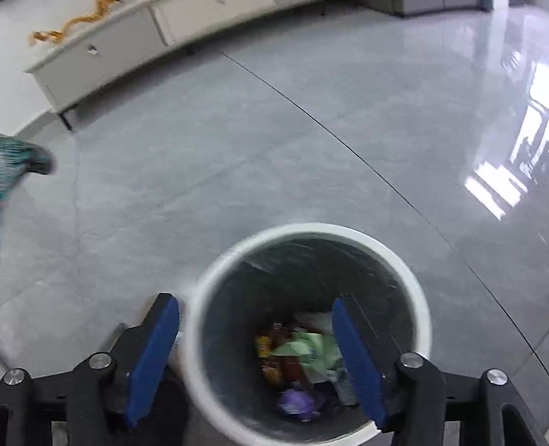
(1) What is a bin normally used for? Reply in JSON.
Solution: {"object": "bin", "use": "holding rubbish"}
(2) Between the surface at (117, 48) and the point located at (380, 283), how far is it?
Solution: 143 centimetres
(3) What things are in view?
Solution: A round bin with some small colourful items in it, a shiny grey tiled floor, pale furniture at the top, and blue and black gripper fingers.
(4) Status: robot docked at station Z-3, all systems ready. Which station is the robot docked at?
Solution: Station Z-3
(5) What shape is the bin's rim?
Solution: The bin's rim is round.
